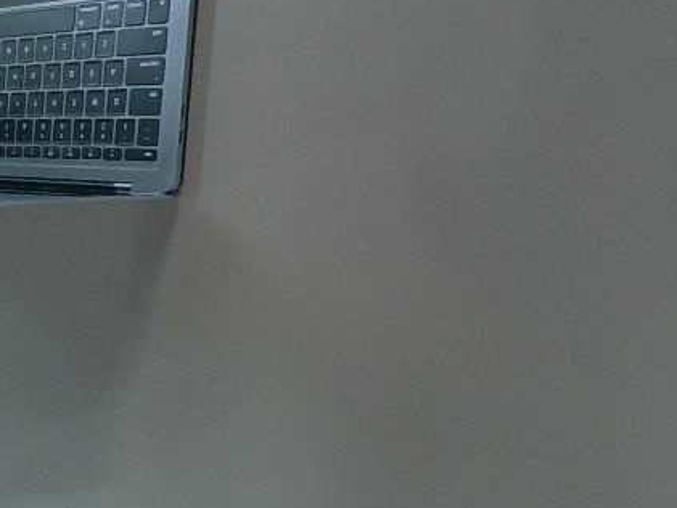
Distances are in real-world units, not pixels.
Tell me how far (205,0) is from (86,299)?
20.5cm

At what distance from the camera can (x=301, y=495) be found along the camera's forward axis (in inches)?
15.76

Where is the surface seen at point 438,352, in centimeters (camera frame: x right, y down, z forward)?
(4.8, 4.8, 36.3)

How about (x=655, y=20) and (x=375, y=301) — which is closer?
(x=655, y=20)

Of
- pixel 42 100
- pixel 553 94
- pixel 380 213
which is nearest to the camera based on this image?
pixel 553 94

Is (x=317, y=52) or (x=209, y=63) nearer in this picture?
(x=317, y=52)

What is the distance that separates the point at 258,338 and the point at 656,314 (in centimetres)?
20.6

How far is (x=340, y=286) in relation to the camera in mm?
390

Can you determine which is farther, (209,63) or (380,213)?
(209,63)

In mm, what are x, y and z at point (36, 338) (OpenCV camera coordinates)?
(-205, 57, 506)

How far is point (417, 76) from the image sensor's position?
0.369 metres

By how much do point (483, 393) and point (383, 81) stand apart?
0.162m

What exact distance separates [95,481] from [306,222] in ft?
0.731

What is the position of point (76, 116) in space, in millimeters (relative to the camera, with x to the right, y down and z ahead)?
(-171, -90, 479)

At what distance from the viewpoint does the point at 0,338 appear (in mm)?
524

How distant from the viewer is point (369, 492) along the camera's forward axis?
1.248ft

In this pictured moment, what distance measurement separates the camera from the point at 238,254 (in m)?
0.423

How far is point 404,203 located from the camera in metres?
0.372

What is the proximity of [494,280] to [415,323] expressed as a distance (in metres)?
0.046

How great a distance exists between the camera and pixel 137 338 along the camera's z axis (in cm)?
46.0

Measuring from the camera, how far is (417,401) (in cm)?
36.8

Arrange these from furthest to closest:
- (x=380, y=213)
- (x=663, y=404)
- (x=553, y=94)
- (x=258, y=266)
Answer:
1. (x=258, y=266)
2. (x=380, y=213)
3. (x=553, y=94)
4. (x=663, y=404)

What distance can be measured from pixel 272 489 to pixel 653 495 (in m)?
0.193
